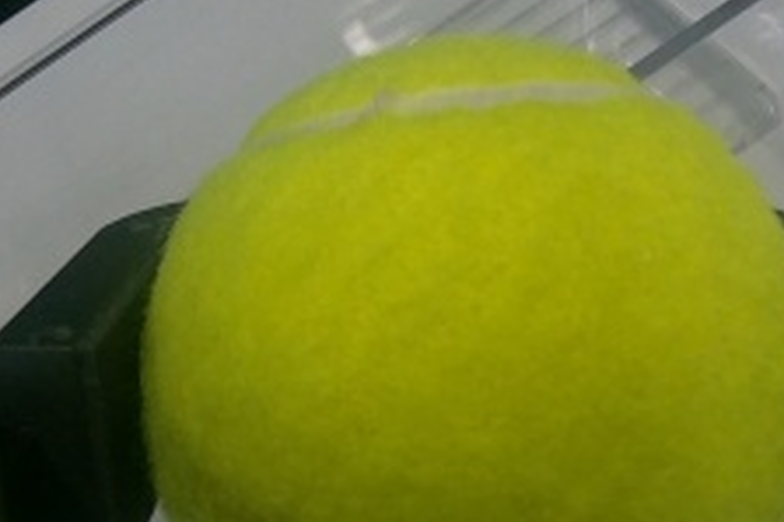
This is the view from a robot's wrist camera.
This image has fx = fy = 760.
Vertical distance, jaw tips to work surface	9.5 centimeters.
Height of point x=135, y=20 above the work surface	0.0 centimeters.
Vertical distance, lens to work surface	20.0 centimeters.
